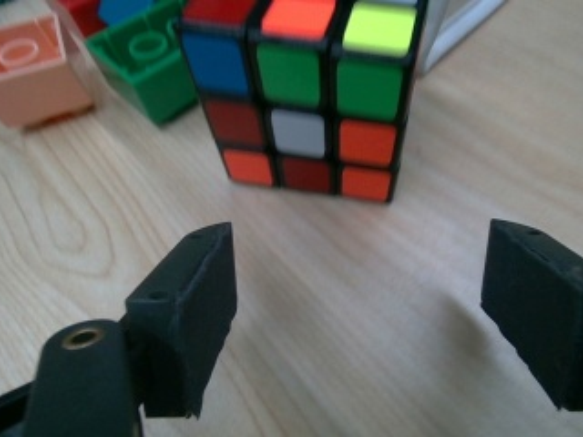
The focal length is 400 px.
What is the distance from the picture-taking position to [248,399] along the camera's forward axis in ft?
0.337

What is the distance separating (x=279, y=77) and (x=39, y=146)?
0.110m

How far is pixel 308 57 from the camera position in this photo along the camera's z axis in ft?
0.287

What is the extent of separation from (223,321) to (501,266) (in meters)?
0.060

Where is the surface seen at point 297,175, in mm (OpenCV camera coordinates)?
(2, -14, 126)

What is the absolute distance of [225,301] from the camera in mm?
84

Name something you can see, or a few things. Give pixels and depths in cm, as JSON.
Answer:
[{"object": "counter", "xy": [505, 137], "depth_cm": 13.8}, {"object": "puzzle cube", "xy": [301, 90], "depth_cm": 9.6}]

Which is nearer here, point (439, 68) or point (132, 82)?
point (132, 82)

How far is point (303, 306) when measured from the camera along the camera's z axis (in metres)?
0.114

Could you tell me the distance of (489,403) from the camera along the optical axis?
0.313 feet

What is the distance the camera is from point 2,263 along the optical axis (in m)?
0.131

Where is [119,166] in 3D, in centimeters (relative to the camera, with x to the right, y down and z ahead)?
(-6.1, -1.9, 14.8)

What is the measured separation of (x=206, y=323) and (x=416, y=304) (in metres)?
0.063

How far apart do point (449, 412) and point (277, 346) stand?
0.154ft

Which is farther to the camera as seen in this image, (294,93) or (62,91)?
(62,91)

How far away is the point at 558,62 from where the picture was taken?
0.516 ft

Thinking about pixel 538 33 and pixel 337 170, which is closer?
pixel 337 170

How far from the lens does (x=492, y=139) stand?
0.455ft
